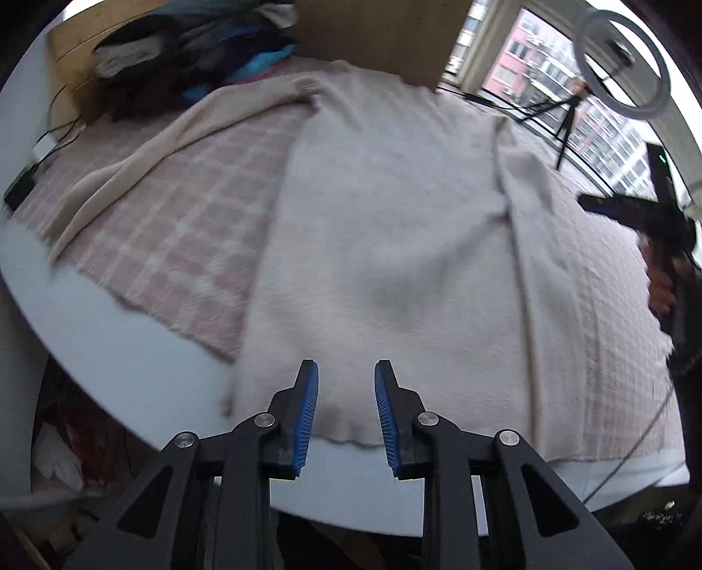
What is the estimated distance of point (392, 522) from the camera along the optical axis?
0.427ft

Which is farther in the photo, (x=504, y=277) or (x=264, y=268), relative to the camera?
(x=504, y=277)

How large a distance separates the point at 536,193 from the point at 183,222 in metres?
0.47

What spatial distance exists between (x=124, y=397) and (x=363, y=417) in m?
0.17

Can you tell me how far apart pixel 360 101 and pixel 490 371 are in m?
0.40

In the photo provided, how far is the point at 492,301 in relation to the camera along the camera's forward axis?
0.708ft

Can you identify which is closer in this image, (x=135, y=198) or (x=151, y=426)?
(x=151, y=426)

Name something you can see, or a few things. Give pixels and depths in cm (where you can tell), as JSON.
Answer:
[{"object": "wooden board", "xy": [377, 34]}, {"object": "cream knit sweater", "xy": [386, 245], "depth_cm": 21.8}, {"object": "pink checked cloth", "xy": [175, 228], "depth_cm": 19.2}]

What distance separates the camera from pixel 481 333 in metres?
0.20

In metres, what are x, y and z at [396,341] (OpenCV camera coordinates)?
(0.035, 0.032, 0.185)

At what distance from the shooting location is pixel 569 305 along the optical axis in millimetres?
239

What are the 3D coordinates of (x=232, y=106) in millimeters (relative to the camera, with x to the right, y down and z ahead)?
(-147, -248, 263)

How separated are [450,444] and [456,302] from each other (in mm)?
159

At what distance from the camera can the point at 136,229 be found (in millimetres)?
184

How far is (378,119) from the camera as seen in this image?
315 mm

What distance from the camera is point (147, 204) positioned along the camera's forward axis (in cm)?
19.7

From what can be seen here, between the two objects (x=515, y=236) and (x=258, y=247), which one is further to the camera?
(x=515, y=236)

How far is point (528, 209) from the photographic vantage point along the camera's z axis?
29.6 centimetres
